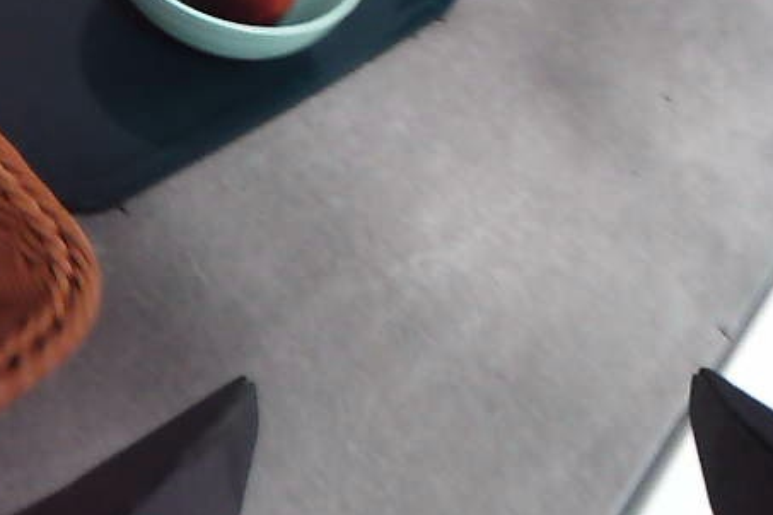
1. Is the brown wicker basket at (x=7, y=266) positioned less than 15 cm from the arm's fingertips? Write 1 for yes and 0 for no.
0
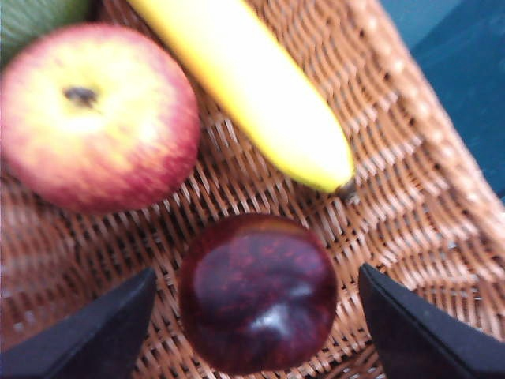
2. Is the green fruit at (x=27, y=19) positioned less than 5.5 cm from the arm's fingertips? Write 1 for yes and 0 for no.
0
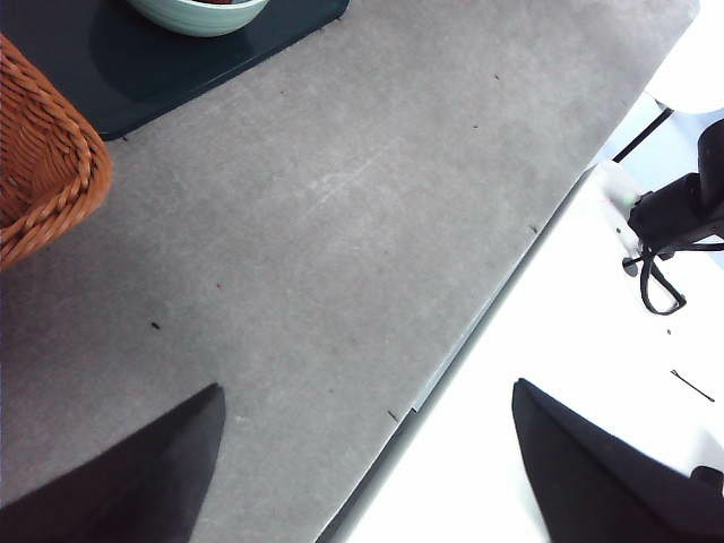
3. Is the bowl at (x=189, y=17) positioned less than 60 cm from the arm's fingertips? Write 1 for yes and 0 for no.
1
